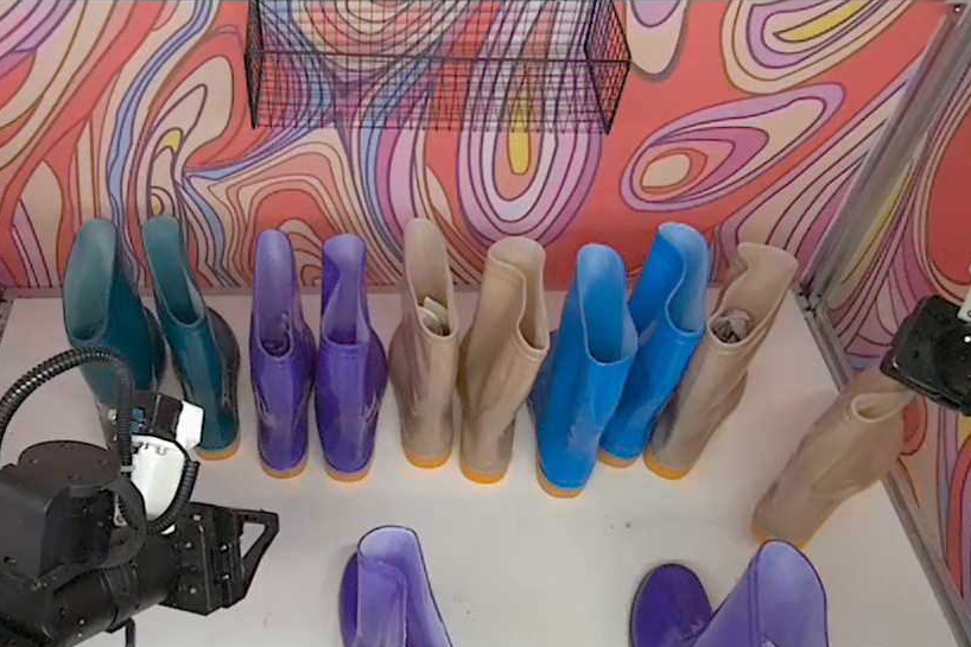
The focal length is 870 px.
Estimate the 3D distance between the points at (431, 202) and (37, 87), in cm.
50.7
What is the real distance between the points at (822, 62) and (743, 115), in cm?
9.8
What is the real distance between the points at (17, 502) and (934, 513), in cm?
103.9
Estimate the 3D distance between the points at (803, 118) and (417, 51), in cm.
48.3
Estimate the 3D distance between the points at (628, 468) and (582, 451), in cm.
12.2
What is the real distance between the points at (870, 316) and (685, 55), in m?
0.442
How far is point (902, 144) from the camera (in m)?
1.052
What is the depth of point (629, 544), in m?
0.990
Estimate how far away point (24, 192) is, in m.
1.136
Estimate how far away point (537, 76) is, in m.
1.033
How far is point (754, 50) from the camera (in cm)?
100.9
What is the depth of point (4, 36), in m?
0.972
